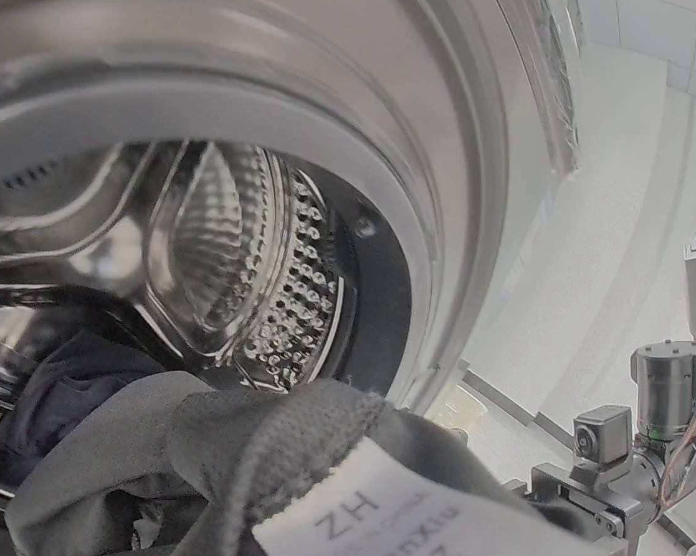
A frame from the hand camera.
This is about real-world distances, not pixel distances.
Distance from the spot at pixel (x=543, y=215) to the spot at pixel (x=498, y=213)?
12.9cm.
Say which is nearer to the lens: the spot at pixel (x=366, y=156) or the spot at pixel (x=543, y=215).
The spot at pixel (x=366, y=156).
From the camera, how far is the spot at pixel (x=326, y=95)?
9.2cm.
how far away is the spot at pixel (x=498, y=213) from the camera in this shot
21.2cm.
